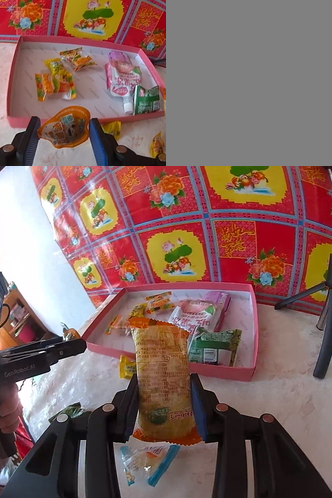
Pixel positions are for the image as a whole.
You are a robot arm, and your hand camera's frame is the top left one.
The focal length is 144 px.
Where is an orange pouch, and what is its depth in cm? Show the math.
Position in the image: (64, 127)
Edge pixels: (50, 141), (90, 113)
Size in the image = sqrt((90 - 50)^2 + (141 - 113)^2) = 49 px
Physical size ≈ 3.8 cm
Distance = focal length * physical size / size in the image = 144 * 3.8 / 49 = 11.2 cm
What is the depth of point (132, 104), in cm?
21.3
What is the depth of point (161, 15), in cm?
23.2
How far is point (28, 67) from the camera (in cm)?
24.3
